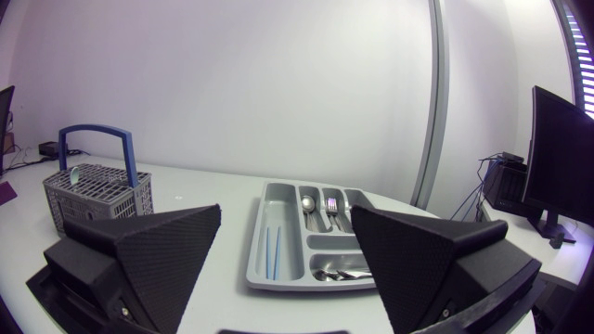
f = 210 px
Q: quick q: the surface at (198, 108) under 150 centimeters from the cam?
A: Yes.
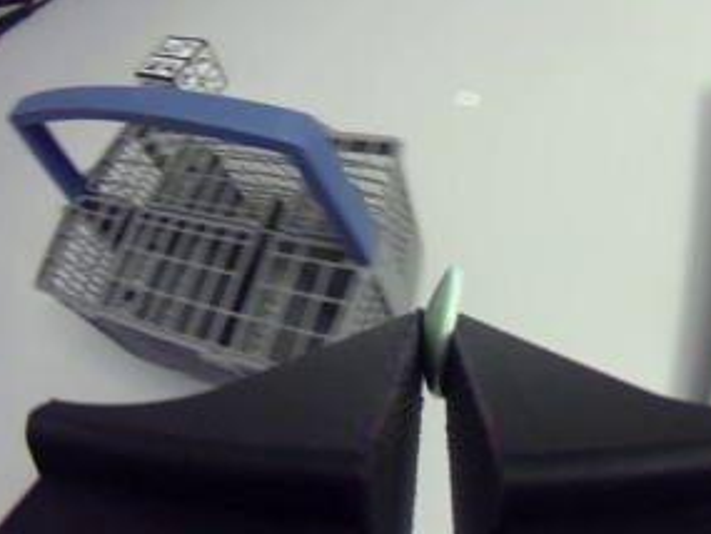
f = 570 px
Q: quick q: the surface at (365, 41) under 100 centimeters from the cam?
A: Yes.
